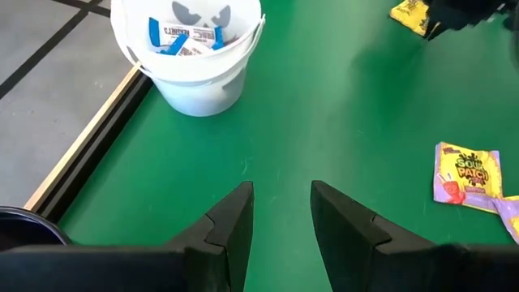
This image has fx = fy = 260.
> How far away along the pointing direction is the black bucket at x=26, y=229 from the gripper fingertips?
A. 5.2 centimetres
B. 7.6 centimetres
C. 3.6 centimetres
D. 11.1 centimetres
A.
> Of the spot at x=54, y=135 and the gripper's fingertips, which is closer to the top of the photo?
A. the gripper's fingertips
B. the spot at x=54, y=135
B.
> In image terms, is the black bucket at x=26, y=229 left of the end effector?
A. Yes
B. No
A.
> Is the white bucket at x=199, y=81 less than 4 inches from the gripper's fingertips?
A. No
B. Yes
A.
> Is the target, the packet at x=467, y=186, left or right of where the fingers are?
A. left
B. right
B.
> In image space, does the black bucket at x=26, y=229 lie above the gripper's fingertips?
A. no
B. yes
A.
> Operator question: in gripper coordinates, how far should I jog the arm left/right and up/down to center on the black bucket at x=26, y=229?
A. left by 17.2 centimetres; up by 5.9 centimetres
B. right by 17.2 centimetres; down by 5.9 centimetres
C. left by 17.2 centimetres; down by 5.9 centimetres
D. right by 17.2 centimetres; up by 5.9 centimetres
C.
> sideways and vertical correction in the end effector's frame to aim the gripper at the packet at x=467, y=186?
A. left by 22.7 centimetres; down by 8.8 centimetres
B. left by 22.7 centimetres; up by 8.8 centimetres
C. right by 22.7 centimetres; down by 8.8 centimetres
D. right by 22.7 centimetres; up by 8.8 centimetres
C.
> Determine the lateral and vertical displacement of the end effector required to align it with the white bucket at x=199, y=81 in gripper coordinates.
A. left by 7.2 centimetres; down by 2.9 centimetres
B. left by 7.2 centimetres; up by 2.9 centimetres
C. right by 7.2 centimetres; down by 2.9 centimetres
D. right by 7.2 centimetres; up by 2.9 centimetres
B.
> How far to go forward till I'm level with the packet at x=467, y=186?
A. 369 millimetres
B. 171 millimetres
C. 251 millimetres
B.
